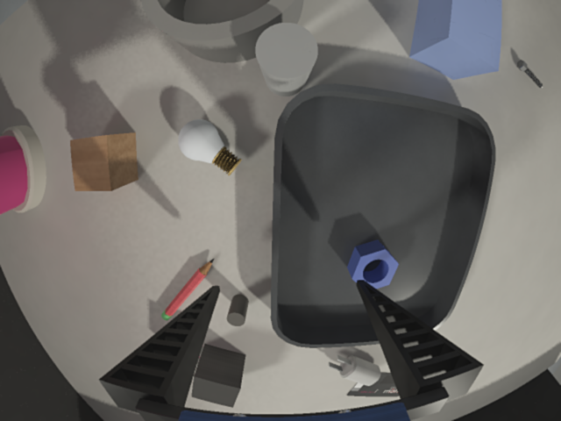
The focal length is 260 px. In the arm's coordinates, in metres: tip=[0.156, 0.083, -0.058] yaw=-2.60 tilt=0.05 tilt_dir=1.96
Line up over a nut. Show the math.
Nut: at (365, 256)
Where the gripper would land: (287, 265)
Offset right in the picture ~ 0.056 m
Offset up in the picture ~ 0.013 m
Picture right, in the arm's axes = (cos(yaw), sin(yaw)) = (cos(-2.60), sin(-2.60)) = (-0.857, -0.516)
Picture up, in the arm's axes = (-sin(yaw), cos(yaw)) = (0.516, -0.857)
Move = offset right * picture right + offset up * picture up = 0.056 * (-0.857, -0.516) + 0.013 * (0.516, -0.857) = (-0.041, -0.040) m
Target = tip + move = (0.156, 0.083) + (-0.041, -0.040) = (0.115, 0.043) m
Length of the move = sqrt((-0.041)**2 + (-0.040)**2) = 0.057 m
Lined up before moving (within 0.02 m)? 0.057 >= 0.02, so no
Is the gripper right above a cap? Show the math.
Cap: at (237, 310)
Where the gripper would land: (287, 265)
Offset right in the picture ~ -0.039 m
Offset up in the picture ~ -0.029 m
Picture right, in the arm's axes = (cos(yaw), sin(yaw)) = (cos(-2.60), sin(-2.60)) = (-0.857, -0.516)
Picture up, in the arm's axes = (-sin(yaw), cos(yaw)) = (0.516, -0.857)
Move = offset right * picture right + offset up * picture up = -0.039 * (-0.857, -0.516) + (-0.029) * (0.516, -0.857) = (0.018, 0.045) m
Target = tip + move = (0.156, 0.083) + (0.018, 0.045) = (0.174, 0.128) m
Length of the move = sqrt(0.018**2 + 0.045**2) = 0.048 m
Lined up (within 0.02 m)? 0.048 >= 0.02, so no
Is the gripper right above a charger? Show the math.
Charger: at (357, 370)
Where the gripper would land: (287, 265)
Offset right in the picture ~ 0.065 m
Offset up in the picture ~ -0.117 m
Picture right, in the arm's axes = (cos(yaw), sin(yaw)) = (cos(-2.60), sin(-2.60)) = (-0.857, -0.516)
Picture up, in the arm's axes = (-sin(yaw), cos(yaw)) = (0.516, -0.857)
Move = offset right * picture right + offset up * picture up = 0.065 * (-0.857, -0.516) + (-0.117) * (0.516, -0.857) = (-0.116, 0.067) m
Target = tip + move = (0.156, 0.083) + (-0.116, 0.067) = (0.040, 0.150) m
Length of the move = sqrt((-0.116)**2 + 0.067**2) = 0.134 m
Lined up (within 0.02 m)? 0.134 >= 0.02, so no
